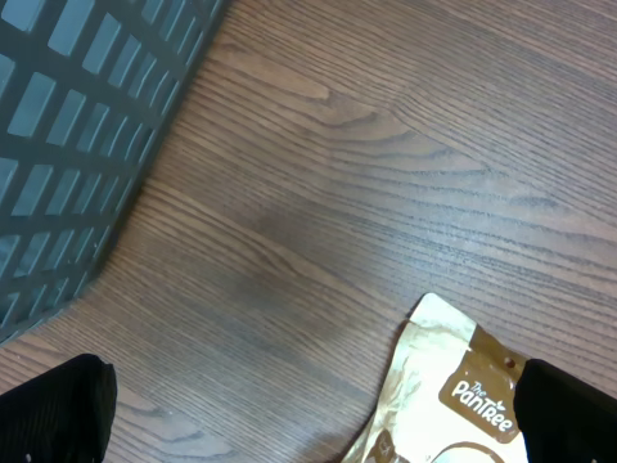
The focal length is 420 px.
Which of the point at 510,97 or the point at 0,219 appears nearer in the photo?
the point at 0,219

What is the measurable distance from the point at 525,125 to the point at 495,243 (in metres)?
0.09

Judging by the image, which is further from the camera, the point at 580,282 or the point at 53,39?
the point at 580,282

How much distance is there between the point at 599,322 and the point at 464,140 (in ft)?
0.55

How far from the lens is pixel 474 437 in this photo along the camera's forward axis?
0.30 m

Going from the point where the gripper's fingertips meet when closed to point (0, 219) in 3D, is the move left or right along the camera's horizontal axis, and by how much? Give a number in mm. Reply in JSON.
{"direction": "left", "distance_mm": 133}

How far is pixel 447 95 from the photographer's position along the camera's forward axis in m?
0.31

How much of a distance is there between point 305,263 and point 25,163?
194 mm

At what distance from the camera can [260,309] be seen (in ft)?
1.07

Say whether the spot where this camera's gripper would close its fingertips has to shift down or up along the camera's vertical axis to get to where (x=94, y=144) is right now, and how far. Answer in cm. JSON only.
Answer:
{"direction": "up", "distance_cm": 8.1}

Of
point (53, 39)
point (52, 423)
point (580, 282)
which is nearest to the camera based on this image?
point (52, 423)

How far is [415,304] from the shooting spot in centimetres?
31.5

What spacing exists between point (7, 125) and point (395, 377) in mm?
278

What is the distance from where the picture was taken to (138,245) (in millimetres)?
334

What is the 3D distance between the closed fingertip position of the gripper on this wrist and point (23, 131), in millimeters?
156

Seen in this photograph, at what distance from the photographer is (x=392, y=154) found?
0.31 meters

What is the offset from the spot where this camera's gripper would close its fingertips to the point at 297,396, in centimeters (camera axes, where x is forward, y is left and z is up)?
(23.0, 0.7, -9.5)

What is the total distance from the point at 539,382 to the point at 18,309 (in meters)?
0.25

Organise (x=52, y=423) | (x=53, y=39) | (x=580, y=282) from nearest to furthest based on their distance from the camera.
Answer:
(x=52, y=423) → (x=53, y=39) → (x=580, y=282)

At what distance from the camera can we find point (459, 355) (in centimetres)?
29.5

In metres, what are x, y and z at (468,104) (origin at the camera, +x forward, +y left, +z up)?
(0.309, -0.119, 0.094)

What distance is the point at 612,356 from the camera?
0.30 meters

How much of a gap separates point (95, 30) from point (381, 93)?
7.84 inches

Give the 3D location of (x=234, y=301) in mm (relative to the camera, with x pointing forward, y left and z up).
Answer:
(328, 58, -55)

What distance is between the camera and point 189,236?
329 mm

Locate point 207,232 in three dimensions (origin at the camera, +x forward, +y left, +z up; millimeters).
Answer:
(328, 79, 0)
